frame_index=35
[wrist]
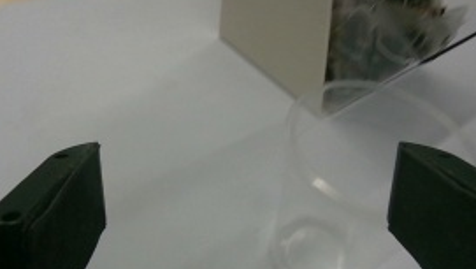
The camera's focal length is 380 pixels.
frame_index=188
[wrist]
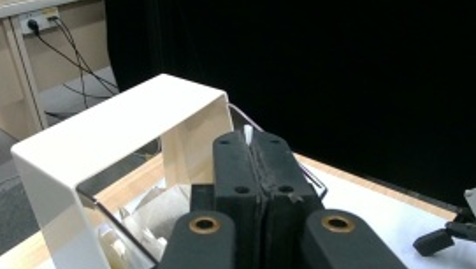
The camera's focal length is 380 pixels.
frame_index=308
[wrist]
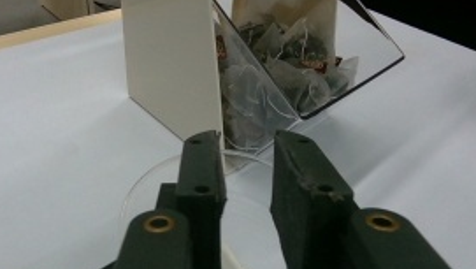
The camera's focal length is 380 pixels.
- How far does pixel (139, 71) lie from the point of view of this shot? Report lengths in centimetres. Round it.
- about 30 cm
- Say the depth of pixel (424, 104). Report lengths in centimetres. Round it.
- about 38 cm
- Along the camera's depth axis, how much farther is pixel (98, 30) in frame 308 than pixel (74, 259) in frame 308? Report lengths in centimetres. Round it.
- about 22 cm
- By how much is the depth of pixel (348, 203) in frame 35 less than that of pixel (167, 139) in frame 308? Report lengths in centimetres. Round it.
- 18 cm
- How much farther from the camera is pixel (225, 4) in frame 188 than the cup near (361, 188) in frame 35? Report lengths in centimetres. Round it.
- 85 cm
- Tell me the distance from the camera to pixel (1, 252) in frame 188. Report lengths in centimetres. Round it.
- about 126 cm
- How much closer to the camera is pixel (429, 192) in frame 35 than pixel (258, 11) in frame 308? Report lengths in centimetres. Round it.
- 21 cm
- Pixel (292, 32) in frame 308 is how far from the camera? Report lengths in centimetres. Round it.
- about 31 cm
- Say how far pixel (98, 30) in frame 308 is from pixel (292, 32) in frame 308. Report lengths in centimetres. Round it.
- about 24 cm
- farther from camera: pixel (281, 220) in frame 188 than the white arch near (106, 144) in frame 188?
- no
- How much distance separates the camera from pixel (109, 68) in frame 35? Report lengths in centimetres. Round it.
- about 30 cm
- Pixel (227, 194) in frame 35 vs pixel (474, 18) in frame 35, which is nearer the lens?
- pixel (227, 194) in frame 35
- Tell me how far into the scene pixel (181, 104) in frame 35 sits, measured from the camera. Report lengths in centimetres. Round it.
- about 28 cm
